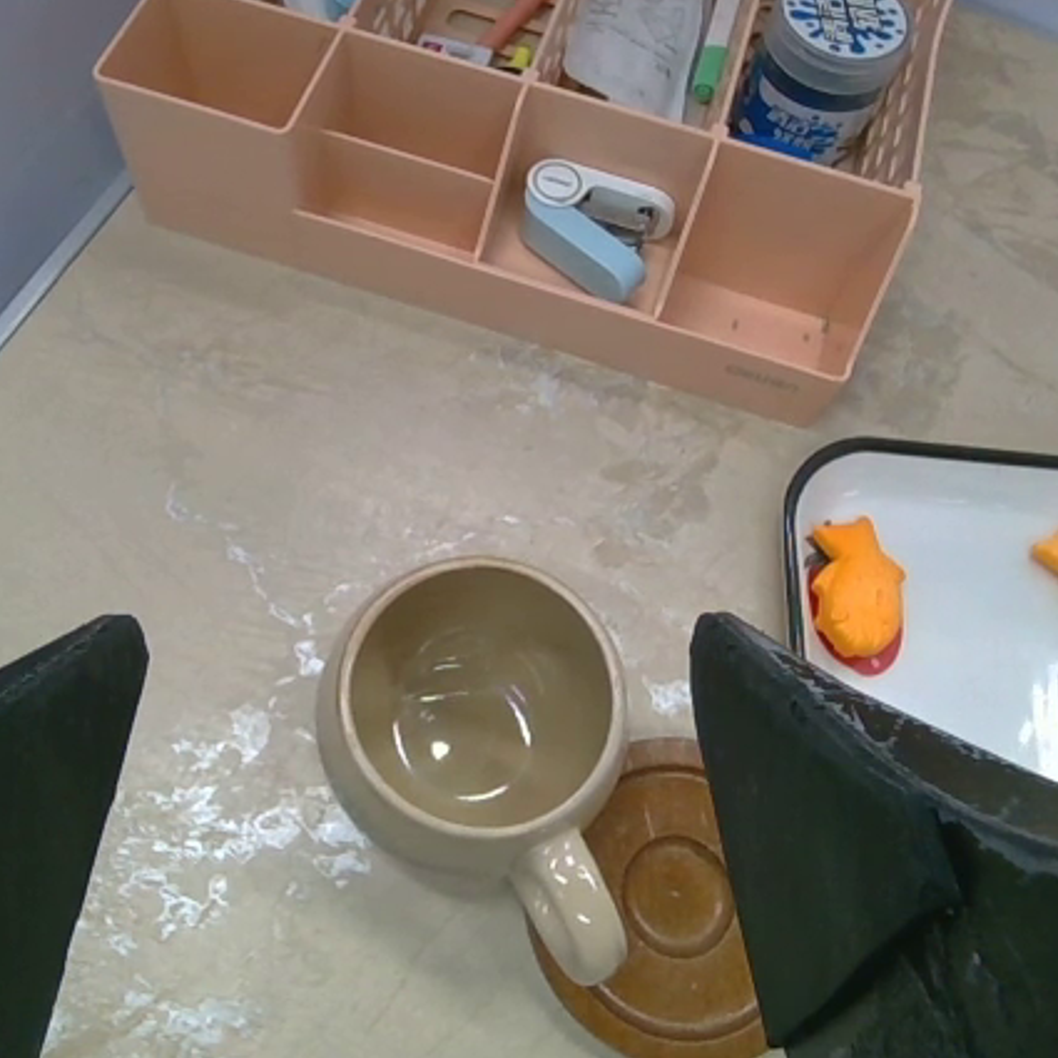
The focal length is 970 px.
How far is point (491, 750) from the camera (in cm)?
35.6
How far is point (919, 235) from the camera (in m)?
0.486
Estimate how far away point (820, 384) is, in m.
0.404
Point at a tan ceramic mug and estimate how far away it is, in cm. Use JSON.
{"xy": [469, 700], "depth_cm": 36.1}
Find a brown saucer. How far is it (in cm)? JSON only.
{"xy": [680, 1001], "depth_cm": 32.6}
